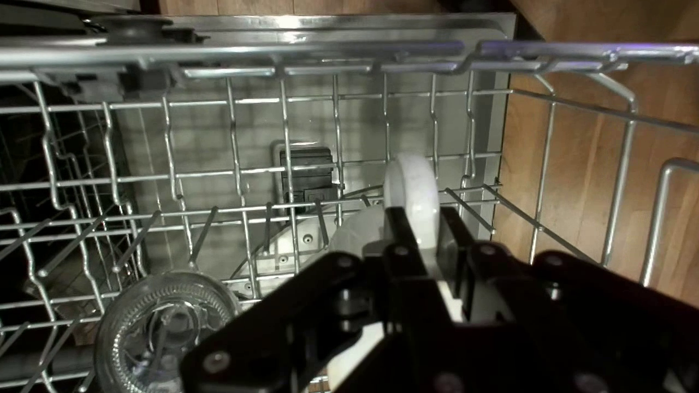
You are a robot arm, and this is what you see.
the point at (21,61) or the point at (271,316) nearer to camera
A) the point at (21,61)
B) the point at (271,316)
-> B
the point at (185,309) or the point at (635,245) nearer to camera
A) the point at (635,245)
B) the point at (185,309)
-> B
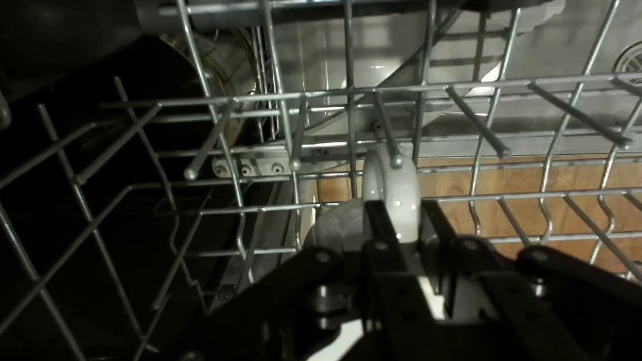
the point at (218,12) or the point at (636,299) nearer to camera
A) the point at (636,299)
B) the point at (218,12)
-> A
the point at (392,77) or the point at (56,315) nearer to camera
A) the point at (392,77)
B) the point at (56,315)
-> B
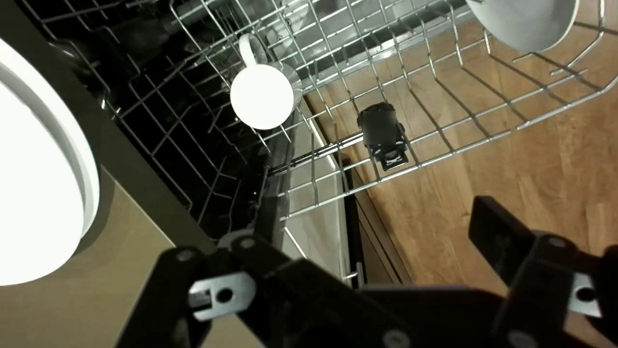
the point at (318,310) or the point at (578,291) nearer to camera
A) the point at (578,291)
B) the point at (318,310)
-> B
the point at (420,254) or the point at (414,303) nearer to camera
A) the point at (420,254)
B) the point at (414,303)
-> B
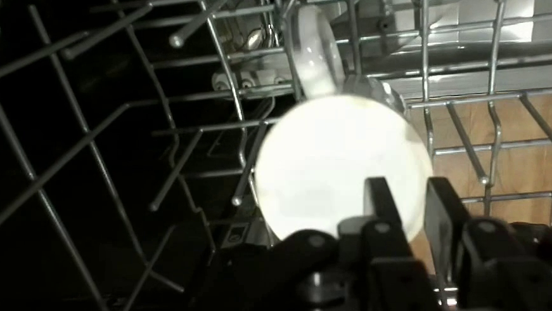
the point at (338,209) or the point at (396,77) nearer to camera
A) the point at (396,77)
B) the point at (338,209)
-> B
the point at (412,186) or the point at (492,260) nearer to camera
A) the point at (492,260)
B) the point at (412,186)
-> A
